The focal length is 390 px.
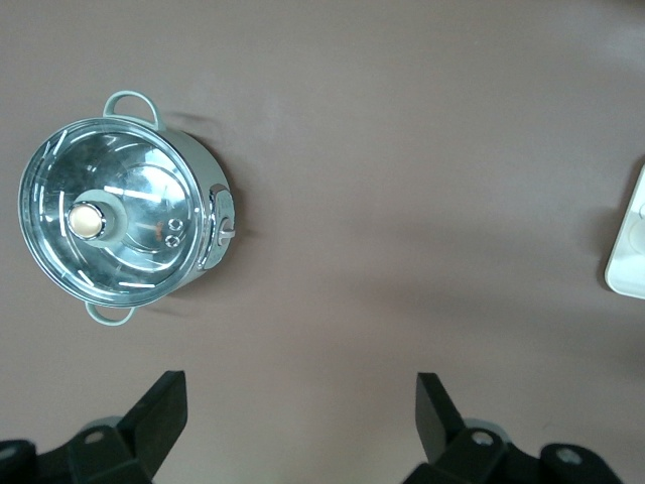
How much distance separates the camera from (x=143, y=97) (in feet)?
1.57

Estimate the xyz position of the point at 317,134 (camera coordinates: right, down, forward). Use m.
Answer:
(-0.012, -0.170, 0.594)

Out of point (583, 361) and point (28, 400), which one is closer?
point (583, 361)

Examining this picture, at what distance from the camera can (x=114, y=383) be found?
2.240 feet

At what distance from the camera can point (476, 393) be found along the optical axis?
0.65 m

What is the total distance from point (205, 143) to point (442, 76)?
37.3 centimetres

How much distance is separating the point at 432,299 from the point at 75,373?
2.075 feet

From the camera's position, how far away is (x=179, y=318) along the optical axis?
656 millimetres

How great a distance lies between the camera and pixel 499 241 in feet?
2.00

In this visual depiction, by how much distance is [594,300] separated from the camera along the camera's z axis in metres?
0.62

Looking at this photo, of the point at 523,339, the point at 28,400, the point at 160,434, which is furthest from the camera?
the point at 28,400

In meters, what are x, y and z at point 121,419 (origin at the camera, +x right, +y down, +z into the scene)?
(-0.061, 0.051, 0.115)

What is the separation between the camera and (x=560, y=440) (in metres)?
0.66

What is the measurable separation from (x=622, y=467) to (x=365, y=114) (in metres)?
0.73

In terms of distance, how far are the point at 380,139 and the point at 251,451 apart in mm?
578

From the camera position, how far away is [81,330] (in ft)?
2.19

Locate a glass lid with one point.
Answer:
(115,221)

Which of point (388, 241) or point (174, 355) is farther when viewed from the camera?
point (174, 355)
